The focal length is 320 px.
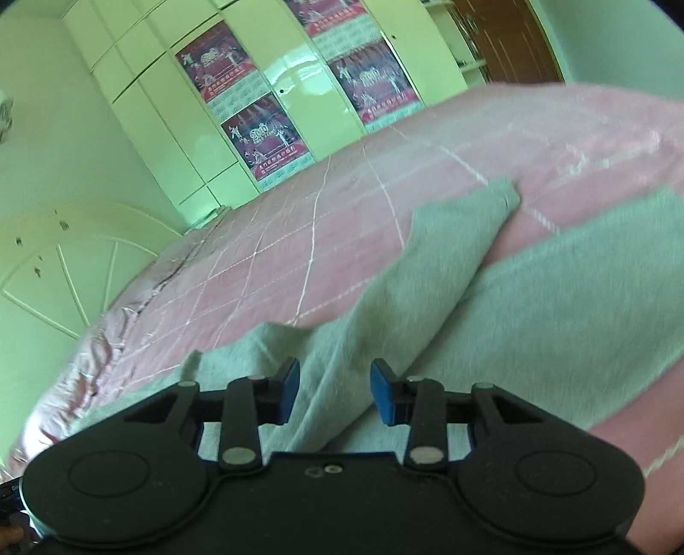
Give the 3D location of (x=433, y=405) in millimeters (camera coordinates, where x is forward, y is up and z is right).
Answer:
(80, -31, 26)

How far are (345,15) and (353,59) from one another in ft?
1.035

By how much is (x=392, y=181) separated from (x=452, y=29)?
6.990 ft

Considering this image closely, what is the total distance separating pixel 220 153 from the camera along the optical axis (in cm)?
182.1

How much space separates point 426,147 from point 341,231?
12.91 inches

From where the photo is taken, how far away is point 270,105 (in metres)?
1.676

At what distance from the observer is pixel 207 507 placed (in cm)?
4.2

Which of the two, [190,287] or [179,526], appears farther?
[190,287]

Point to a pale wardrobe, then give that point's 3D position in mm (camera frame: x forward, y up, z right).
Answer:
(179,141), at (1753, 976, -1018)

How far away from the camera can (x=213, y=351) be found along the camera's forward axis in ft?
1.232

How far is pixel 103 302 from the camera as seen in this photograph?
1157 mm

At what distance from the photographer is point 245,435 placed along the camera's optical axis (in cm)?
6.4

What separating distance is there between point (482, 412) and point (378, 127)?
78.21 inches

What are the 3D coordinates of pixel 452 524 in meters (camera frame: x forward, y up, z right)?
(0.039, -0.038, 0.019)

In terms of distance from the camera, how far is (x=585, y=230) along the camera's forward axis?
0.201m

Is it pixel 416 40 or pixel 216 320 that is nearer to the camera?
pixel 216 320

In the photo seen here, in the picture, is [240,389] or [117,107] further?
[117,107]

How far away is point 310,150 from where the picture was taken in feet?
6.035

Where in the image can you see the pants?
(427, 308)
